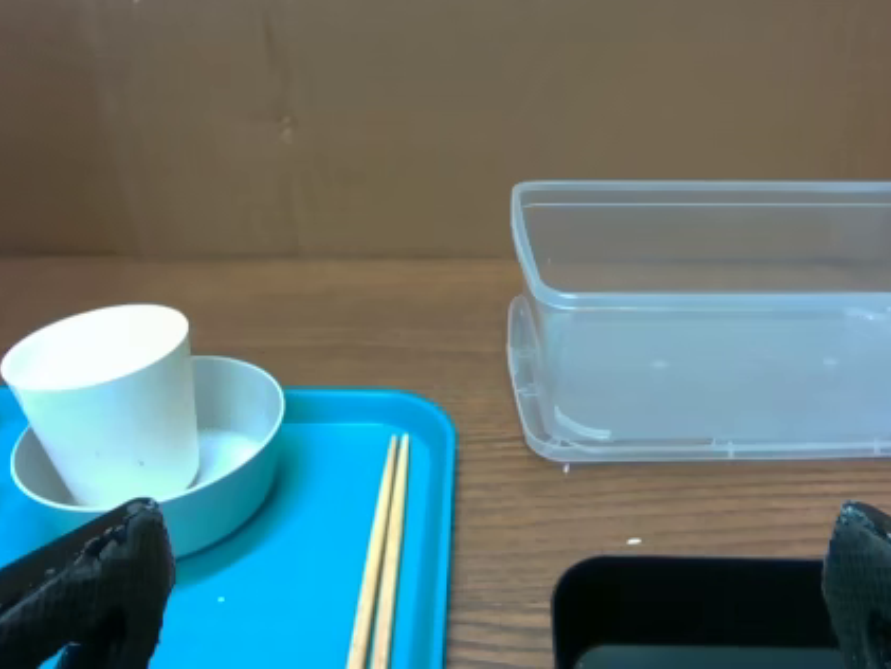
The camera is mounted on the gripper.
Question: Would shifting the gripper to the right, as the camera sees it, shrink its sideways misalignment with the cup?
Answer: no

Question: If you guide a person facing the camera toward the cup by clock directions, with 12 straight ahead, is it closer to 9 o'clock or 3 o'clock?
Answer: 3 o'clock

